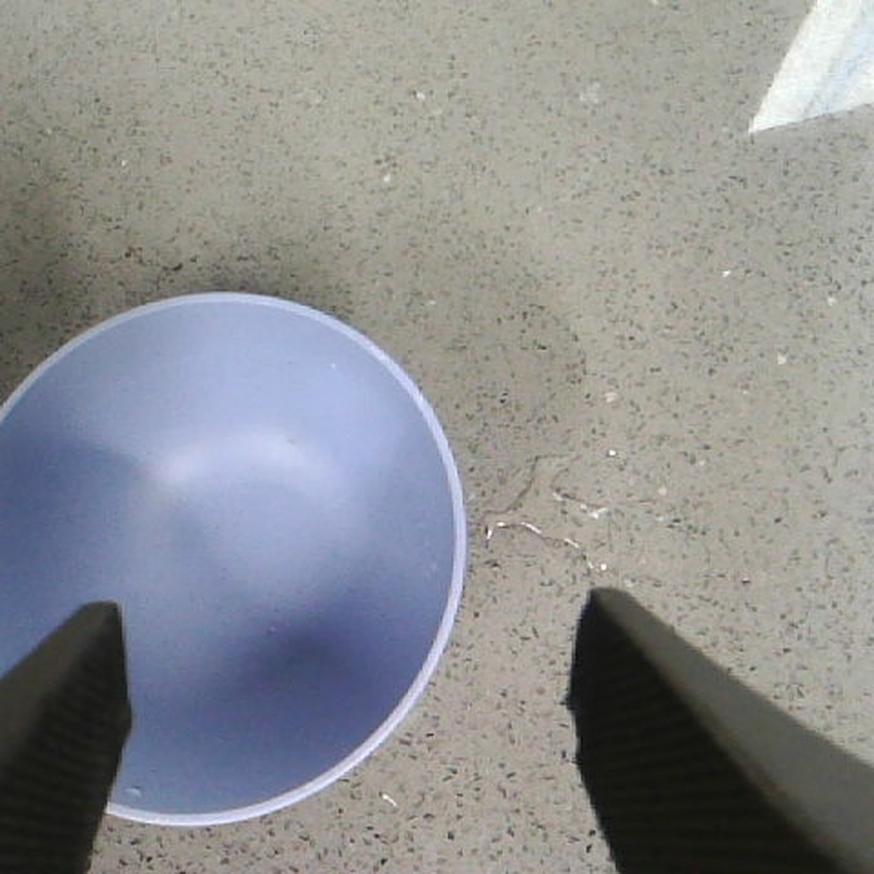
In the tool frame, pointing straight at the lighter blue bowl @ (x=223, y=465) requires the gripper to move down.
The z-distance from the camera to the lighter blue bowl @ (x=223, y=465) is 0.327 metres.
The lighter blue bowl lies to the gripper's left.
